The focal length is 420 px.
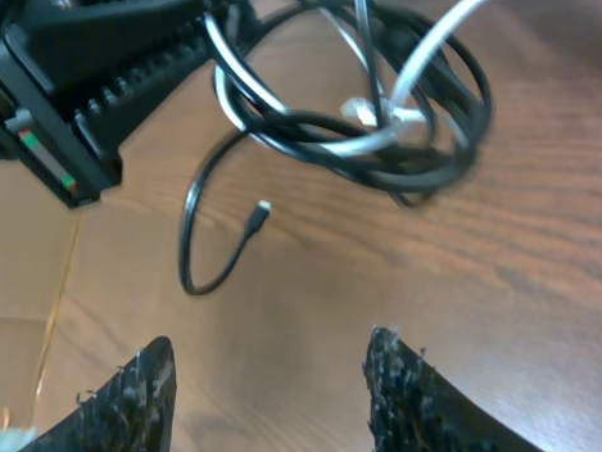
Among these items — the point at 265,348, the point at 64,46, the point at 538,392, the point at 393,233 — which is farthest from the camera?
the point at 265,348

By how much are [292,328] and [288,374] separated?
0.040m

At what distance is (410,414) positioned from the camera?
71mm

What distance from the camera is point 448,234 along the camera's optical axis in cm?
29.8

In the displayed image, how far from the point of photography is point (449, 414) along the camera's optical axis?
0.214 feet

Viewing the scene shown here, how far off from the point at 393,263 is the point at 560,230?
10.7 cm

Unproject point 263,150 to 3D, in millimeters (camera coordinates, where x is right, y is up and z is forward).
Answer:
(-41, 81, 447)

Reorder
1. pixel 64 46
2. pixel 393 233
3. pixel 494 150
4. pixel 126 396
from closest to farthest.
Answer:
pixel 126 396
pixel 64 46
pixel 494 150
pixel 393 233

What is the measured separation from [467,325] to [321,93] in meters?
0.248

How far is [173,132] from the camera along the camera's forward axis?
0.593 m

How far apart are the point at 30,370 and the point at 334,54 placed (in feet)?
2.615

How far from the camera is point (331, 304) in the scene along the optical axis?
350mm

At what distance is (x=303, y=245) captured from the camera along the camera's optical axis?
38.4 centimetres

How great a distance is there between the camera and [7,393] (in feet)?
2.413

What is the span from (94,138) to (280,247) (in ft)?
0.882

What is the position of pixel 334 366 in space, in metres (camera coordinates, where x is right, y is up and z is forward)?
(0.026, -0.112, 0.337)

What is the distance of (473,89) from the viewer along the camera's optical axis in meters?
0.308

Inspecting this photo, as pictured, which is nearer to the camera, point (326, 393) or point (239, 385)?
point (326, 393)

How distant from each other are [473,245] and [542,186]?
5.3cm

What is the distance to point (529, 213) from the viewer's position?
26.7cm

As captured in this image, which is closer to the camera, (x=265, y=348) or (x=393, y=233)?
(x=393, y=233)

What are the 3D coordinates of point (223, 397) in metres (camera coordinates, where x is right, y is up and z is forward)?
(-0.078, -0.172, 0.413)

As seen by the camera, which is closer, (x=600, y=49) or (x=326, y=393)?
(x=600, y=49)
